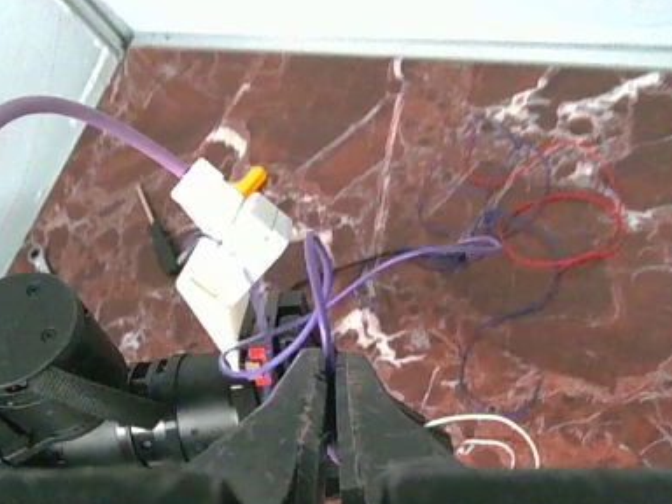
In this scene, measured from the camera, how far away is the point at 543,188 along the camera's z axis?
1.974 ft

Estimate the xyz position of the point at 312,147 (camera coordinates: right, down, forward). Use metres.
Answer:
(-0.025, -0.108, 0.724)

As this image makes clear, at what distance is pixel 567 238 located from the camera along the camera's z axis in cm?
57.3

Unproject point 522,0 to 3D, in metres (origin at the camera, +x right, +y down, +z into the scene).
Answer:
(0.172, -0.231, 0.638)

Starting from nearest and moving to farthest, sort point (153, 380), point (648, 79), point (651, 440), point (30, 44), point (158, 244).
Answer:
point (153, 380) < point (651, 440) < point (648, 79) < point (158, 244) < point (30, 44)

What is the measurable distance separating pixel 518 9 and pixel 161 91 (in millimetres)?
442

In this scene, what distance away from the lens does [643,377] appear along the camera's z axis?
1.650ft

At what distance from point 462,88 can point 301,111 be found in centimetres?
17.8

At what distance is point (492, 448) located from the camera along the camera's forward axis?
1.715 feet

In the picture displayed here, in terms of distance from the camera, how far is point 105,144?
0.859m

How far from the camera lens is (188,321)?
690 millimetres

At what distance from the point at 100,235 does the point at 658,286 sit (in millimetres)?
589

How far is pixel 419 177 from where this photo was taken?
2.156 ft

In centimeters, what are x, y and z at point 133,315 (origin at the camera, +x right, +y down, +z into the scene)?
(-21.3, 6.8, 72.2)

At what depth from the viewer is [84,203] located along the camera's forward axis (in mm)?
828

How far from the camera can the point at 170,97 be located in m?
0.850

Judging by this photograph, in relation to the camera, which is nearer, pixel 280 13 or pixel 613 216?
pixel 613 216

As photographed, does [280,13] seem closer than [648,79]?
No

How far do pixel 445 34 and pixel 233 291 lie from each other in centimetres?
49.5

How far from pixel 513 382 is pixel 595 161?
206mm

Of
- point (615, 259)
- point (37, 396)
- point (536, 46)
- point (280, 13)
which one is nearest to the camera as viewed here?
point (37, 396)

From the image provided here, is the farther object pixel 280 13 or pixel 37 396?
pixel 280 13

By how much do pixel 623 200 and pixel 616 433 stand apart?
193mm
